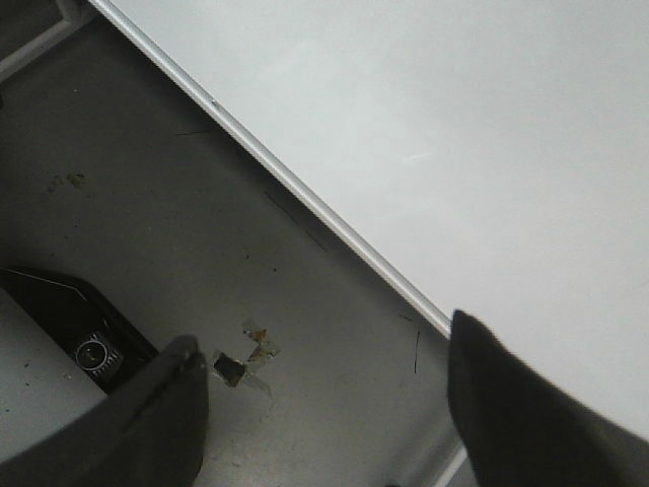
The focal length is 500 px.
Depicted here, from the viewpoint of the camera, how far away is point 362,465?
3.391ft

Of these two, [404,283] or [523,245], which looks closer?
[523,245]

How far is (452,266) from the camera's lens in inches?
16.31

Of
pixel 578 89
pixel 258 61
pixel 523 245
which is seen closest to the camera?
pixel 578 89

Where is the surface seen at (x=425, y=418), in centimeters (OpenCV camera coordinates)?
(22.3, 40.0, 107.7)

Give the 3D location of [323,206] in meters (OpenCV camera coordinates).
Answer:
(0.002, -0.023, 0.453)

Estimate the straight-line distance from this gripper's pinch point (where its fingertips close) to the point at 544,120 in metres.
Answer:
0.27

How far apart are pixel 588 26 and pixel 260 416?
92.8cm

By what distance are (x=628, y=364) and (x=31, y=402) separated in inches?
26.90

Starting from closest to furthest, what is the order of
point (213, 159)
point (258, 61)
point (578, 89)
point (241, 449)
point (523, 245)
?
point (578, 89) < point (523, 245) < point (258, 61) < point (241, 449) < point (213, 159)

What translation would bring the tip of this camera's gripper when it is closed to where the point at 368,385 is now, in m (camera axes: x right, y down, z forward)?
(0.098, 0.296, 0.957)

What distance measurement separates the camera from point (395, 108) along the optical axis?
14.73 inches

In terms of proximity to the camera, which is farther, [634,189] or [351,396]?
[351,396]

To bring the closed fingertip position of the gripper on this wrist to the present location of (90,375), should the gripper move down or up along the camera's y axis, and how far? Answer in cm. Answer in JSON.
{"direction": "down", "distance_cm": 20.3}

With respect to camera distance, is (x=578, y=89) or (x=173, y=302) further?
(x=173, y=302)

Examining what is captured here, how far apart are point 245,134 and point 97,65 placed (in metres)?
0.88

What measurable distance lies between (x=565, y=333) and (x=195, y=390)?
14.27 inches

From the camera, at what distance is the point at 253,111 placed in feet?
1.46

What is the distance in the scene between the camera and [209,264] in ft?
3.56

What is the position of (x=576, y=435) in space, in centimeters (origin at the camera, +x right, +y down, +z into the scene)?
(3.5, 2.8, 6.9)

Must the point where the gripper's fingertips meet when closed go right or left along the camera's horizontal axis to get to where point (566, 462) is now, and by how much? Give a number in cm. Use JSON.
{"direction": "right", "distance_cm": 2.9}

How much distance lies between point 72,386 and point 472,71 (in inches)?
28.53

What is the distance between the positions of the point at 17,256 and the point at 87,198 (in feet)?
0.58

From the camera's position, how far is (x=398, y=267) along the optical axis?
1.459ft

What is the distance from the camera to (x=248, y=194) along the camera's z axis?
1.14 m

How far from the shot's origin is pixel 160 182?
43.91 inches

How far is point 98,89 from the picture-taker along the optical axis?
3.760 ft
